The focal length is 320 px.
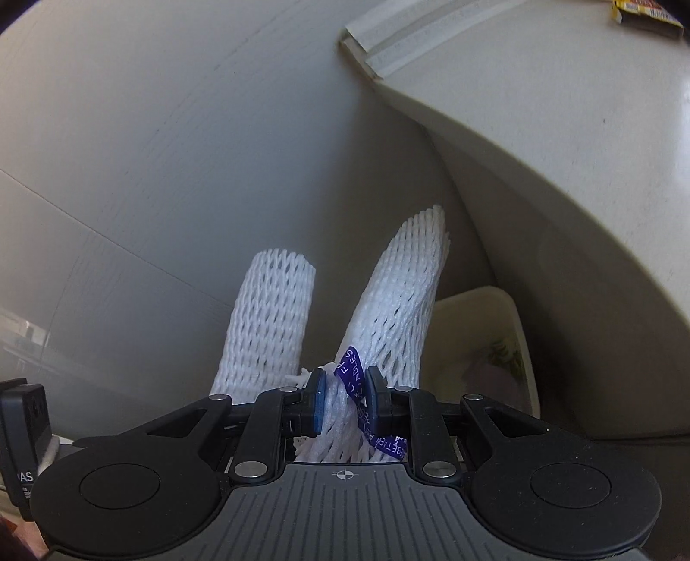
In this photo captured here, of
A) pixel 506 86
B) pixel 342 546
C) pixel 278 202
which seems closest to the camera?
pixel 342 546

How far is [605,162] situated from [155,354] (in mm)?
585

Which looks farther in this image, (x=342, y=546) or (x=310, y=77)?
(x=310, y=77)

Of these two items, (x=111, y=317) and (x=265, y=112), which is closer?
(x=265, y=112)

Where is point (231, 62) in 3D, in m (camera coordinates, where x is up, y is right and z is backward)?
(0.220, -0.109, -0.226)

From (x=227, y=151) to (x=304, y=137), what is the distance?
8.3 centimetres

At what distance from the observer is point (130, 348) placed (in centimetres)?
43.0

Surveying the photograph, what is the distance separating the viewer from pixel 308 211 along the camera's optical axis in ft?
1.234

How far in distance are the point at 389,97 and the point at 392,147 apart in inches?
3.78

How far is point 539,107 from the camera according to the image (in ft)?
0.451

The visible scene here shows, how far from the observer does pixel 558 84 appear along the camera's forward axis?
0.445ft

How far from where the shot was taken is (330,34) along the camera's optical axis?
0.233 meters

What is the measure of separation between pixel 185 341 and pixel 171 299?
0.306 feet

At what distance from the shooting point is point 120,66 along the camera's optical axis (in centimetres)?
18.1

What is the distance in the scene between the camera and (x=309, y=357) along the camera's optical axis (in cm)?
58.4

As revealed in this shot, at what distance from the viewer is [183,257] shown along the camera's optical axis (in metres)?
0.360

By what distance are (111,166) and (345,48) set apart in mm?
267

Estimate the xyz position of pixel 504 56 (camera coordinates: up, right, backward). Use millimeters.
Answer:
(188, 122, -174)

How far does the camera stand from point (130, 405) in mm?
526

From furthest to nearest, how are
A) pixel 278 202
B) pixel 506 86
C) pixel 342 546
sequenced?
pixel 278 202 → pixel 506 86 → pixel 342 546

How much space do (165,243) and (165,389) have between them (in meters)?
0.332

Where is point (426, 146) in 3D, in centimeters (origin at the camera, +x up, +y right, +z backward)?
(18.6, 9.6, -35.6)
